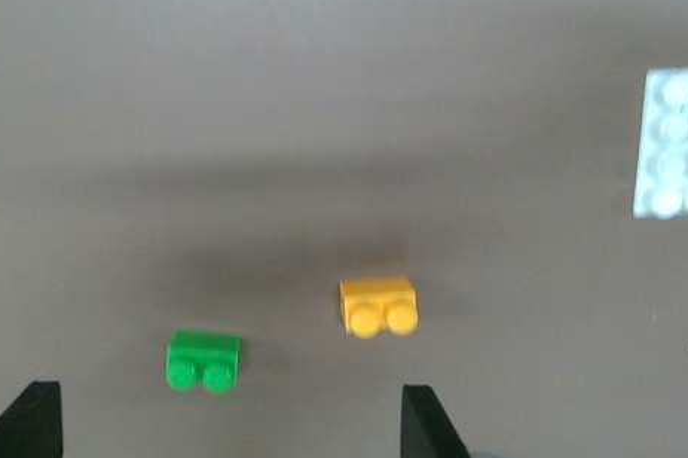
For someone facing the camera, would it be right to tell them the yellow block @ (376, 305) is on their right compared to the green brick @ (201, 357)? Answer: no
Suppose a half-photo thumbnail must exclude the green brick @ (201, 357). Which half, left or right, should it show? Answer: right
